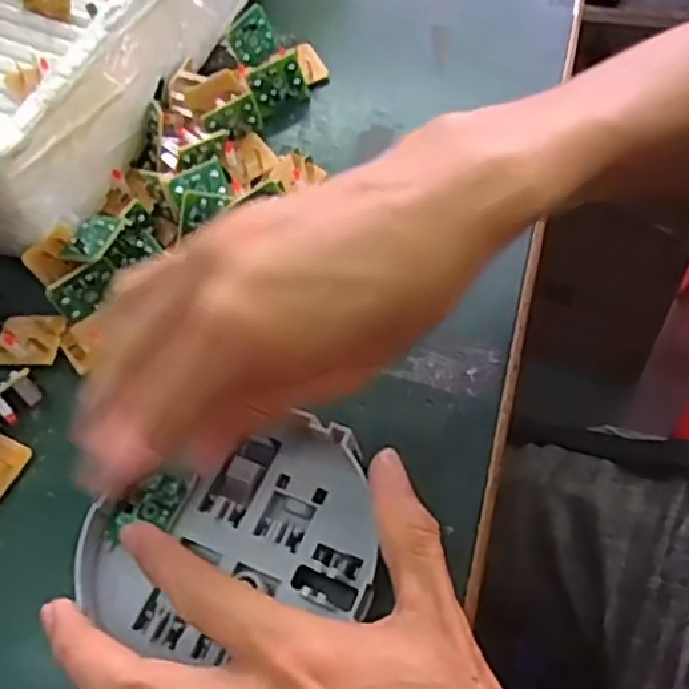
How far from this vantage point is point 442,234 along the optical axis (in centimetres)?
23.4

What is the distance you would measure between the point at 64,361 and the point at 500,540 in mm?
313

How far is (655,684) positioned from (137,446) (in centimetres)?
34.5

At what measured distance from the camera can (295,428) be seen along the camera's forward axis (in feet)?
0.975

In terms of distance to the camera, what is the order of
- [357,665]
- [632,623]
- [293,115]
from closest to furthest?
[357,665], [293,115], [632,623]

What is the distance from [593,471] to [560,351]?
2.489ft

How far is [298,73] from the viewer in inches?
15.92

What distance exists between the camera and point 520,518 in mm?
516

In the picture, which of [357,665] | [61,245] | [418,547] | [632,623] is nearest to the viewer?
[357,665]

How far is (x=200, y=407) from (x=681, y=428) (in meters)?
0.980

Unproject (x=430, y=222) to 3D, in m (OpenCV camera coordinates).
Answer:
(0.027, -0.038, 0.234)

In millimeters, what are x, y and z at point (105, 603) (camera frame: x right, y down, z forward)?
(-84, 92, 279)

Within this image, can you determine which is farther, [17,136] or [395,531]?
[17,136]

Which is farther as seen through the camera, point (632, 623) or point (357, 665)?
point (632, 623)

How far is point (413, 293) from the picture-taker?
0.780 ft

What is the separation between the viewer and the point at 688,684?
0.418 m

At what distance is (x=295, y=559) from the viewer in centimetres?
27.3

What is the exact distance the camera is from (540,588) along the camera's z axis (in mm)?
493

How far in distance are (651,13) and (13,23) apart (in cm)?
58.5

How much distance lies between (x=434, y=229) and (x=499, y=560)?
0.341m

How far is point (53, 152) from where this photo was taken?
1.108 feet

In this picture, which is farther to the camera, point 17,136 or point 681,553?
point 681,553

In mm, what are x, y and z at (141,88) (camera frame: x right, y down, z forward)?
(-98, -125, 382)
